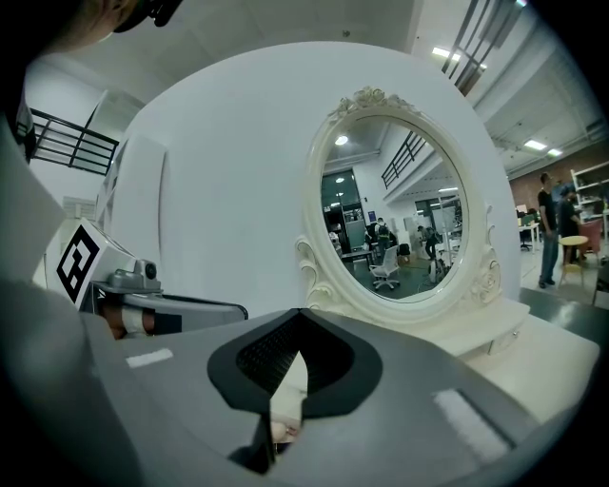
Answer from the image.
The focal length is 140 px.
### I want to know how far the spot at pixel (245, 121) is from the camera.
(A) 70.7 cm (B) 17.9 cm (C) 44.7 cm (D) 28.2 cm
C

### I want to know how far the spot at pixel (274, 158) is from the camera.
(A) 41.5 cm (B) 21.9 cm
A

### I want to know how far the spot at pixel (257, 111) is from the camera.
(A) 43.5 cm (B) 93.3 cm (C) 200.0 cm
A

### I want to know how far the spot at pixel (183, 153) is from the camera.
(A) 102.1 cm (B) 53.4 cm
B

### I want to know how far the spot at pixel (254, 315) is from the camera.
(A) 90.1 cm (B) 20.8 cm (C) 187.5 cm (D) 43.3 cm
D

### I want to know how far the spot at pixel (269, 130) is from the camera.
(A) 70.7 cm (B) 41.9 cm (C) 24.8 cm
B

